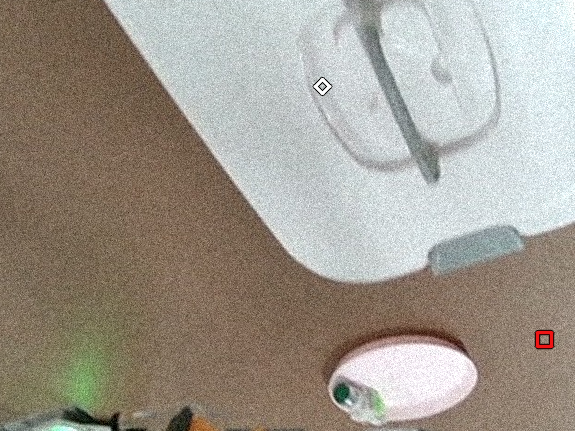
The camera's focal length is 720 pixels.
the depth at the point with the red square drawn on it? 856 millimetres.
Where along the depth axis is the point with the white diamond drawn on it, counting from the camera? 394 millimetres.
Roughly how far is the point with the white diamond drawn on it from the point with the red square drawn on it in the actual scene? 588 millimetres.
